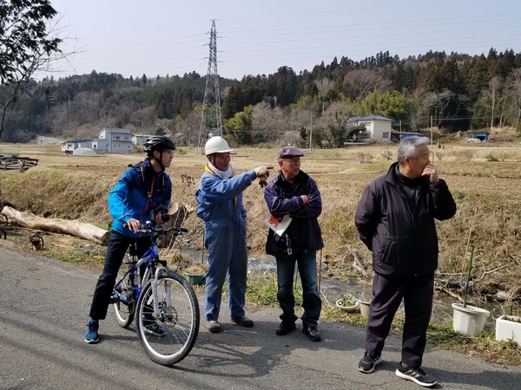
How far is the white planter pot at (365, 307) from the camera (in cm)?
517.6
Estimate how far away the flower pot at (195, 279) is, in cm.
628.1
